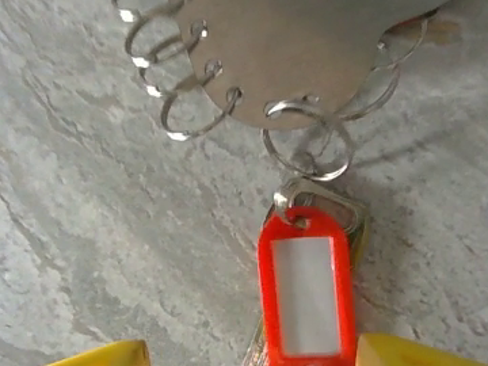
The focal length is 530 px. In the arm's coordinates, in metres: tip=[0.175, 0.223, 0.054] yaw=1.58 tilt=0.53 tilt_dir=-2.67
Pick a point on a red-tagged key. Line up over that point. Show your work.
Red-tagged key: at (308, 312)
Going straight down, the gripper lands at: (292, 310)
Offset right in the image ≈ 0.003 m
Offset up in the image ≈ -0.001 m
Image right, in the arm's axes = (cos(yaw), sin(yaw)) = (cos(1.58), sin(1.58)) = (-0.009, 1.000)
Image up, in the arm's axes = (-sin(yaw), cos(yaw)) = (-1.000, -0.009)
Move = offset right * image right + offset up * image up = 0.003 * (-0.009, 1.000) + (-0.001) * (-1.000, -0.009) = (0.001, 0.003) m
Target = tip + move = (0.175, 0.223) + (0.001, 0.003) = (0.176, 0.226) m
Distance to move = sqrt(0.001^2 + 0.003^2) = 0.003 m
Lined up before moving (within 0.02 m)? 0.003 < 0.02, so yes
